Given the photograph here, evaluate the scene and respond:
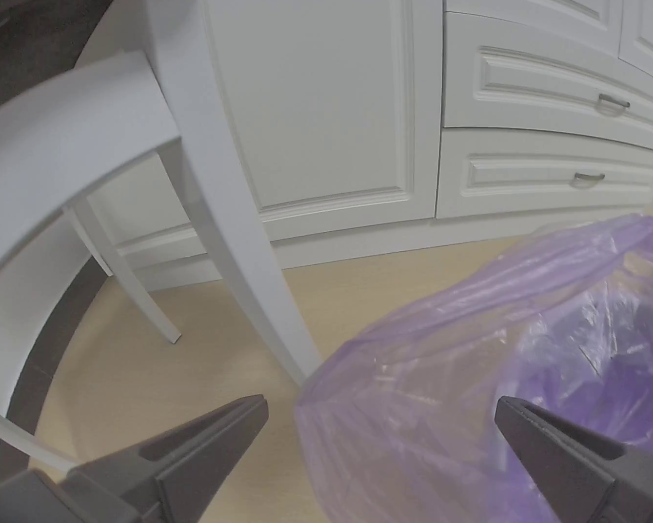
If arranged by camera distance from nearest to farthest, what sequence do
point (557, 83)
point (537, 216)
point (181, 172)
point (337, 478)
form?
point (181, 172) → point (337, 478) → point (557, 83) → point (537, 216)

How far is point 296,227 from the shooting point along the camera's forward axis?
0.491 m

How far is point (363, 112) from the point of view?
357 millimetres

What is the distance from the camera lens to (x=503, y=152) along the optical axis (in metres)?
0.375

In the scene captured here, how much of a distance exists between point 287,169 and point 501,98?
1.249 ft

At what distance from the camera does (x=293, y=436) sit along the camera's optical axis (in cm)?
30.4

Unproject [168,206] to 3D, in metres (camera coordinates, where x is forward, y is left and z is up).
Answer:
(0.456, 0.307, 0.106)

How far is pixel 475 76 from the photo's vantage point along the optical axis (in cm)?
29.8

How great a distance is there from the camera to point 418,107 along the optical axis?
13.56 inches

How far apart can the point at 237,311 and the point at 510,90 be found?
0.648 metres

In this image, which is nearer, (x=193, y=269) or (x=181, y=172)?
(x=181, y=172)

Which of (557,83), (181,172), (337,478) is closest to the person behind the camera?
(181,172)

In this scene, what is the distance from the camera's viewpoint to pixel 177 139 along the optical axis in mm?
88

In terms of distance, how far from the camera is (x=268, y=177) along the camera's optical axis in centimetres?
42.9

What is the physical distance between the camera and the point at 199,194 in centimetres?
10.4

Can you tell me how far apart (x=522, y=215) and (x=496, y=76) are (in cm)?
32.1

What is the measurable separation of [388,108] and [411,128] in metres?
0.050

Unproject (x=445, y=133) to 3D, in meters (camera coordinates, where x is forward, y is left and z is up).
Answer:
(0.366, -0.191, 0.219)

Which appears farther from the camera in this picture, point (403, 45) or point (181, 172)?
point (403, 45)

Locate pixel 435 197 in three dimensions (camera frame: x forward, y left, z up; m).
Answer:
(0.446, -0.204, 0.125)

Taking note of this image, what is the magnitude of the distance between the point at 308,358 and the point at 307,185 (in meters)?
0.319

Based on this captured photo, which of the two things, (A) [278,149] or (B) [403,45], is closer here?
(B) [403,45]

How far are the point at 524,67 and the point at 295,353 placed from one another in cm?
52.1
